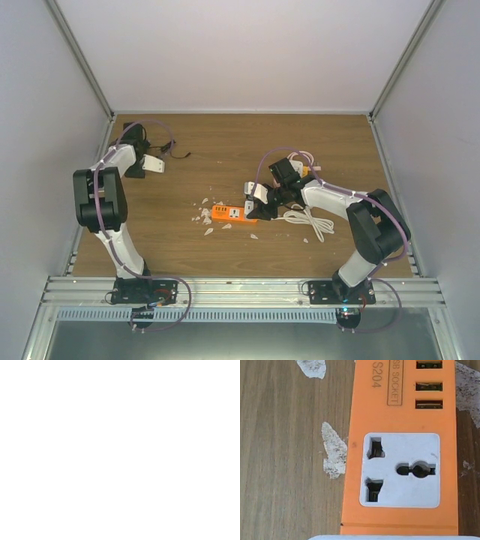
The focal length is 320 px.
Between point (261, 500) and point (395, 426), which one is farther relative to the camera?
point (261, 500)

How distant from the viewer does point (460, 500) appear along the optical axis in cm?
15.6

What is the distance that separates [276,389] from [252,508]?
0.073m

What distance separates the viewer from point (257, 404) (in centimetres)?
19.9

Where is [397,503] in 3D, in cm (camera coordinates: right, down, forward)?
(1.6, 2.2, 13.0)

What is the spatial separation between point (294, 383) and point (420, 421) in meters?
0.092

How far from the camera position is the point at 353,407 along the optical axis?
0.151m

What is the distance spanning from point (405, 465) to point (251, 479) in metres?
0.090

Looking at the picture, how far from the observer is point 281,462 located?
0.595 ft

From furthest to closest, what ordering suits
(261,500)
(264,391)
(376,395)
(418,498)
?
(264,391) → (261,500) → (376,395) → (418,498)

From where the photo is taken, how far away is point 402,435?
141mm

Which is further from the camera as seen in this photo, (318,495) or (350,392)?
(350,392)

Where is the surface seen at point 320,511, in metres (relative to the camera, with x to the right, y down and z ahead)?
(-0.020, 0.032, 0.167)

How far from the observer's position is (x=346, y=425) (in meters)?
0.184

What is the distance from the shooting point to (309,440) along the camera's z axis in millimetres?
184

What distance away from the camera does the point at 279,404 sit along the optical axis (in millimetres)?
196

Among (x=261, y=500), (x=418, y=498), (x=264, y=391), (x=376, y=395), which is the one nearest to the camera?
(x=418, y=498)

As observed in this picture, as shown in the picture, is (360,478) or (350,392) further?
(350,392)

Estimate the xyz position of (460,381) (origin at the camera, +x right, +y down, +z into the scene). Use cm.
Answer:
(5.9, -4.0, 18.2)

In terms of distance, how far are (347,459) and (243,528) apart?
72 mm

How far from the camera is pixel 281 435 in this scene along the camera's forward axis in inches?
7.40

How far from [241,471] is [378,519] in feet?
0.304
